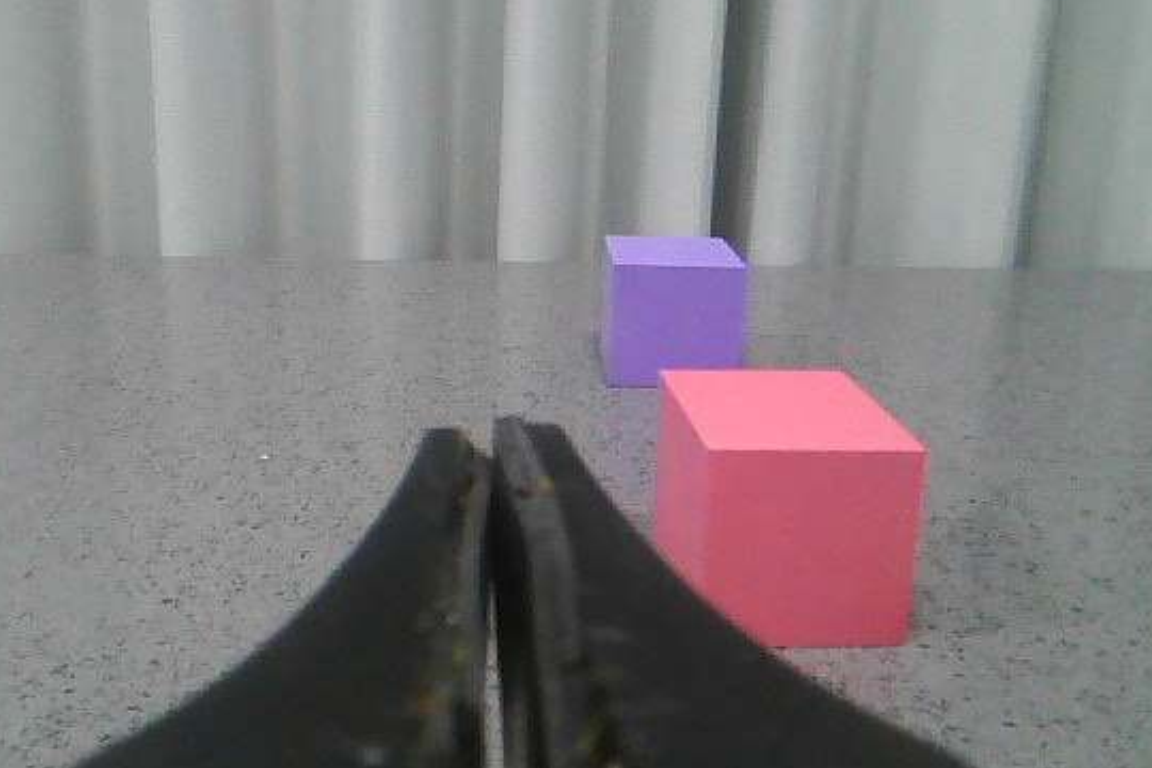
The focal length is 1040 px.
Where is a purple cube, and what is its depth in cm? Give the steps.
Position in the image: (673, 289)
Opposite edges: (605, 310), (743, 313)
Size in the image = √((743 - 605)² + (313 - 310)²) = 138 px
True size ≈ 6.4 cm
Distance = focal length × true size / size in the image = 1040 × 6.4 / 138 = 48.2 cm
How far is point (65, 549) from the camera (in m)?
0.345
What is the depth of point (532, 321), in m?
0.592
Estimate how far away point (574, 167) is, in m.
0.729
